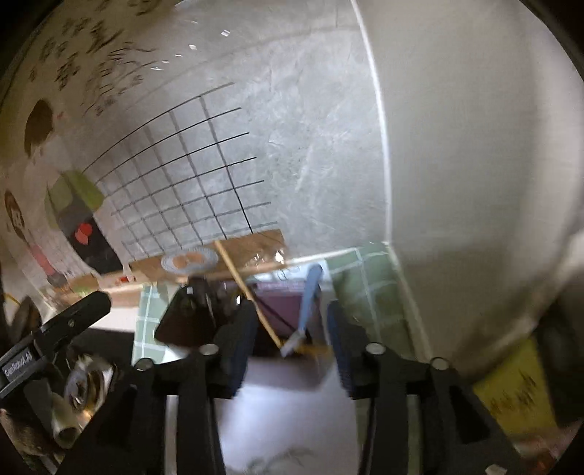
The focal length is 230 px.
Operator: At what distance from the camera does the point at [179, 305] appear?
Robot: 26 cm
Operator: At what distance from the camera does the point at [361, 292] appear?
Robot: 28 cm
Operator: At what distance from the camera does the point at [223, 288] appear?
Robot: 25 cm
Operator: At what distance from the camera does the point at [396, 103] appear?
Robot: 16 cm
